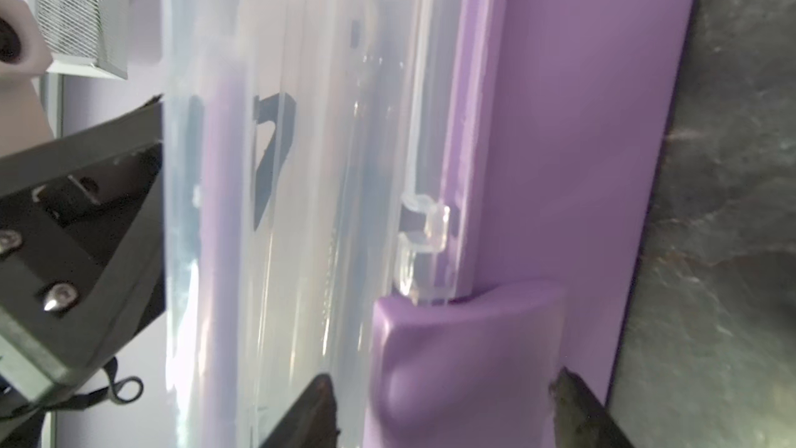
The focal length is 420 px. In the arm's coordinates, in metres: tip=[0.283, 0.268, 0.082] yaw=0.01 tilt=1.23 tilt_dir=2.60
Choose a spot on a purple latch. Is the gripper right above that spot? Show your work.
Purple latch: at (455, 337)
Where the gripper would land: (449, 402)
Offset right in the picture: about 0.007 m
Offset up in the picture: about 0.016 m
Picture right, in the arm's axes = (cos(yaw), sin(yaw)) = (cos(0.01), sin(0.01)) = (1.000, 0.010)
Picture up, in the arm's axes = (-sin(yaw), cos(yaw)) = (-0.010, 1.000)
Move = offset right * picture right + offset up * picture up = 0.007 * (1.000, 0.010) + 0.016 * (-0.010, 1.000) = (0.007, 0.016) m
Goal = tip + move = (0.283, 0.268) + (0.007, 0.016) = (0.290, 0.284) m
Distance to move = sqrt(0.007^2 + 0.016^2) = 0.017 m
Lined up (within 0.02 m)? 0.017 < 0.02, so yes
